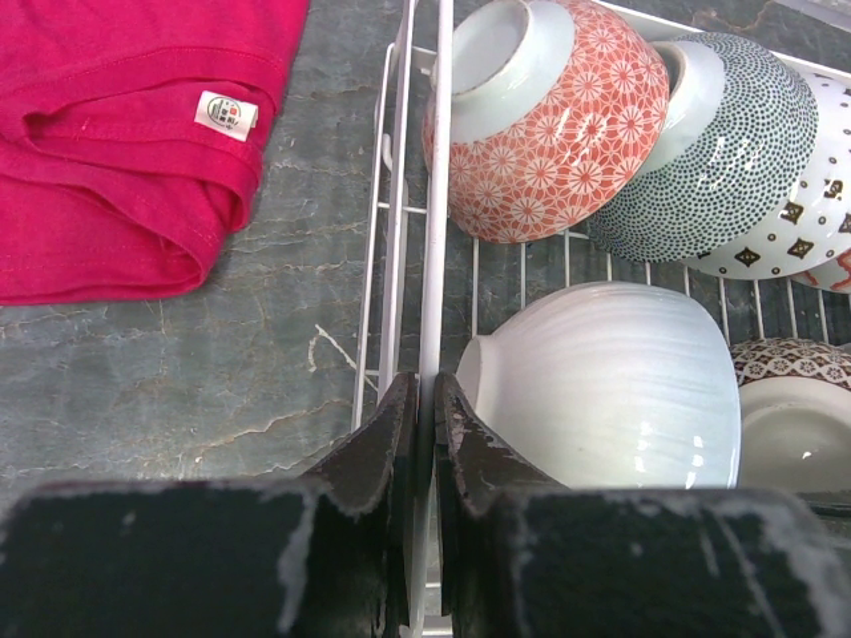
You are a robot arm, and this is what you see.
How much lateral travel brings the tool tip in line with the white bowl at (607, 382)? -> right 0.05 metres
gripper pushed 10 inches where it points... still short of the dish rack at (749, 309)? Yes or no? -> no
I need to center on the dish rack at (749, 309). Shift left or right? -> right
